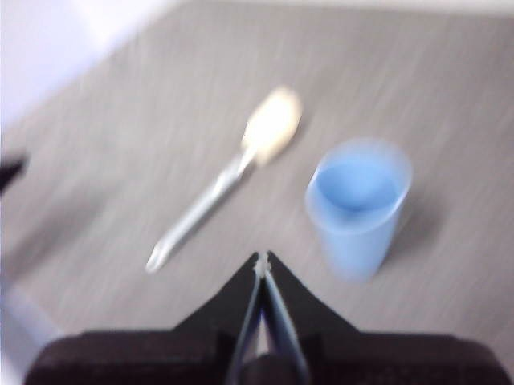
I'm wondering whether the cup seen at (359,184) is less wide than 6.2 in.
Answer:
yes
